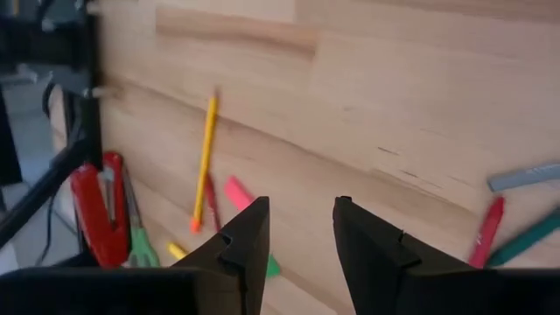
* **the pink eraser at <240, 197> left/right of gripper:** left
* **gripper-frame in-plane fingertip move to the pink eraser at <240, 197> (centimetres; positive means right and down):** [-4.9, 8.2]
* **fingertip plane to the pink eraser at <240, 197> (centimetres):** 16.2
